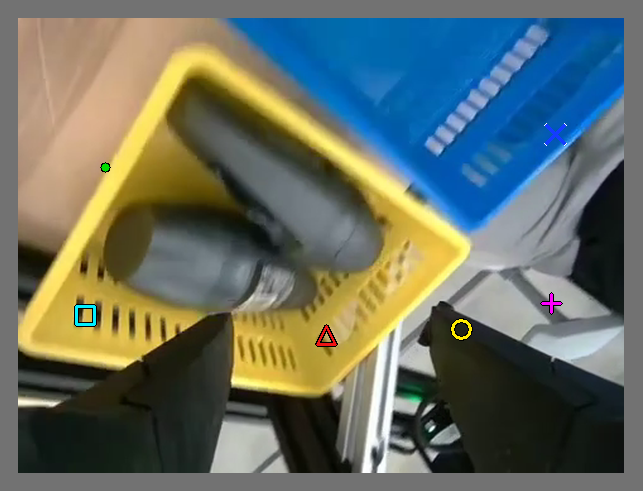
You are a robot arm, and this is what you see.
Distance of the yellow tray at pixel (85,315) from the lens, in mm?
152
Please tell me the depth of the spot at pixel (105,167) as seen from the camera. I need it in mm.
162
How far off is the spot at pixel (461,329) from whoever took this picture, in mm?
91
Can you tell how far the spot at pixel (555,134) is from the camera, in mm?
174
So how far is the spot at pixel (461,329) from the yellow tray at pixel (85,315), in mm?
137
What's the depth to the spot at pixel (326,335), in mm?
215
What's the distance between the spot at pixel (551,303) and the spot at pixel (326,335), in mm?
774
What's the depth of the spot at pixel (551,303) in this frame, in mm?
839
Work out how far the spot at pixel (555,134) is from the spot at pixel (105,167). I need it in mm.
186
